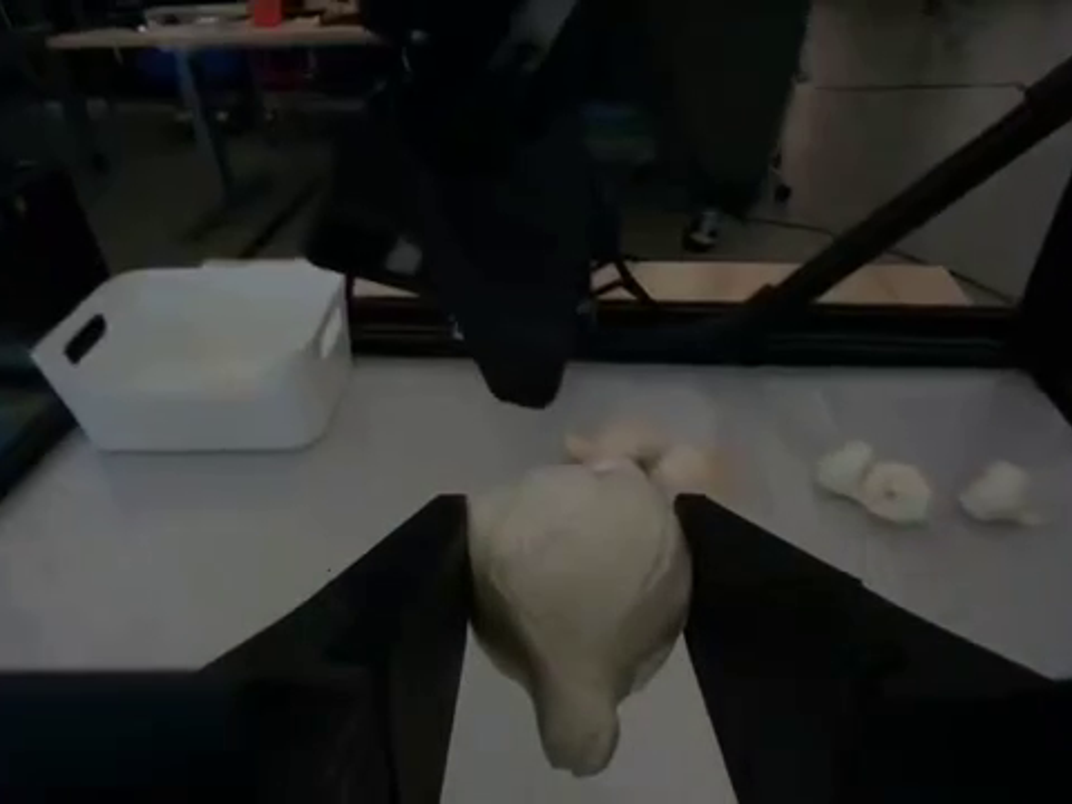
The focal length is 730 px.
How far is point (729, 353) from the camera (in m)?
0.58
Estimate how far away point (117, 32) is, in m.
3.00
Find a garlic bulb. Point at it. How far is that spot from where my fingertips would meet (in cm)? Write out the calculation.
Where the fingertips would meet: at (582, 535), depth ≈ 11.0 cm
Garlic bulb: at (992, 499), depth ≈ 40.7 cm
Forward = object depth − fingertip depth = 40.7 − 11.0 = 29.7 cm
Right of the fingertips ≈ 26.1 cm
Down from the fingertips ≈ 3.2 cm
Distance = √(forward² + right² + down²) = √(29.7² + 26.1² + 3.2²) = 39.7 cm
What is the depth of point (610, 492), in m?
0.11
